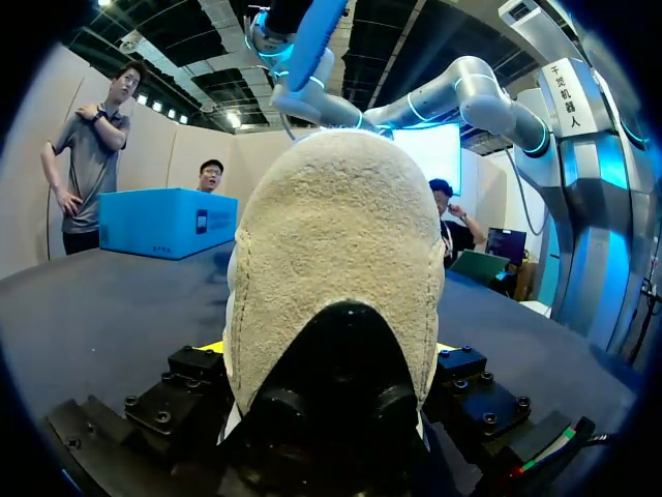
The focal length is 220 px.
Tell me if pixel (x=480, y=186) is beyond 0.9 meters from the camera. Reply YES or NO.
YES
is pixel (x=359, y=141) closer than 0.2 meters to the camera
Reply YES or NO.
YES
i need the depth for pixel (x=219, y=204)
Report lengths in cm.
~53.9 centimeters
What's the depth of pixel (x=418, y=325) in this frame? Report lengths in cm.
~7.1 centimeters
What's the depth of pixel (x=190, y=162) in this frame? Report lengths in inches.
~79.8 inches
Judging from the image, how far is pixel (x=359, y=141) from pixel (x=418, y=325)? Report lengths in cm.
~7.3 centimeters
